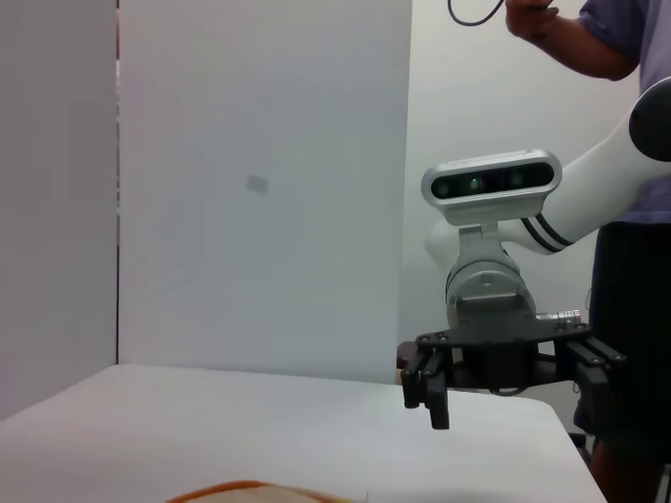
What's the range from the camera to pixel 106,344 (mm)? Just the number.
894
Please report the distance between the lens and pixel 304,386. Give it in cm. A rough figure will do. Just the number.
83
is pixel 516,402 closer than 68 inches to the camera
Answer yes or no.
Yes.
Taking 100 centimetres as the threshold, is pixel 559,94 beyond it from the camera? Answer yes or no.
Yes.
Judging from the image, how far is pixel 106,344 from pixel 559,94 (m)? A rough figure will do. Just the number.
1.69
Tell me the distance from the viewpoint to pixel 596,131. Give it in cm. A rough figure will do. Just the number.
206
